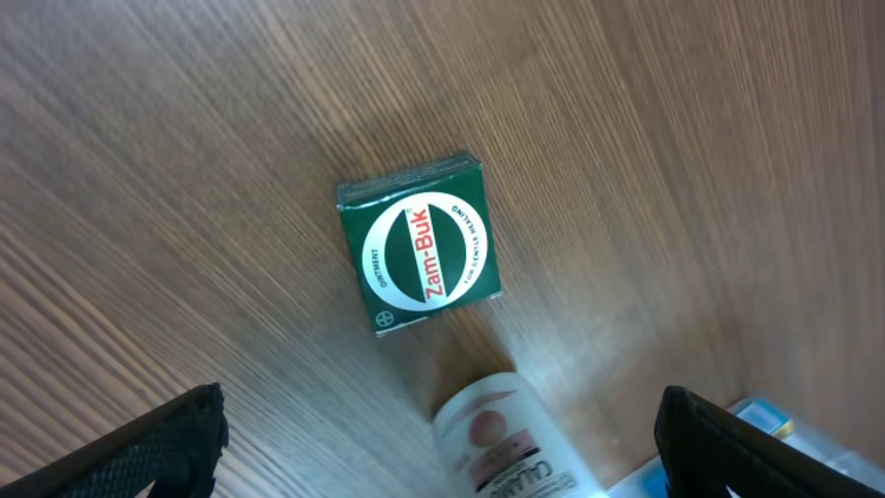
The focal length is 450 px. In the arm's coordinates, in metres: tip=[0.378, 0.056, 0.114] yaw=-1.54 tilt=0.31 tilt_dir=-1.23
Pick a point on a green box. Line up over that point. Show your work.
Green box: at (416, 220)
Where the gripper would land: (370, 247)
Gap right in the image ~ 0.020 m
Gap up in the image ~ 0.010 m
Image right, in the arm's axes = (cos(yaw), sin(yaw)) = (cos(-1.54), sin(-1.54)) = (0.031, -1.000)
Image up, in the arm's axes = (-sin(yaw), cos(yaw)) = (1.000, 0.031)
Move = gap right * image right + gap up * image up = 0.020 * (0.031, -1.000) + 0.010 * (1.000, 0.031) = (0.011, -0.020) m
Goal = tip + move = (0.378, 0.056) + (0.011, -0.020) = (0.389, 0.036) m
Distance to move = sqrt(0.011**2 + (-0.020)**2) = 0.023 m
Lined up already (within 0.02 m)? 0.023 >= 0.02, so no
